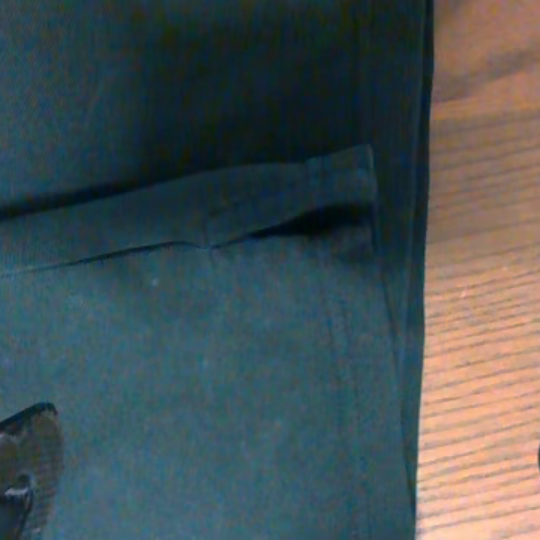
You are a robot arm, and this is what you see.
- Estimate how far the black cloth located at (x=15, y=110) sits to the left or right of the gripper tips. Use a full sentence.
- Taken left-right from the claw, the black cloth located at (x=15, y=110) is located 0.081 m left.
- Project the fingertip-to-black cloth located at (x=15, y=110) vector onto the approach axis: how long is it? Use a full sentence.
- For the fingertips to be even with the black cloth located at (x=15, y=110), the arm must advance 0.071 m.
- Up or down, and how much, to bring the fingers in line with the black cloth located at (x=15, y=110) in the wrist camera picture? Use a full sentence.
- In the gripper frame, the vertical correction needed to align with the black cloth located at (x=15, y=110) is 0.055 m up.
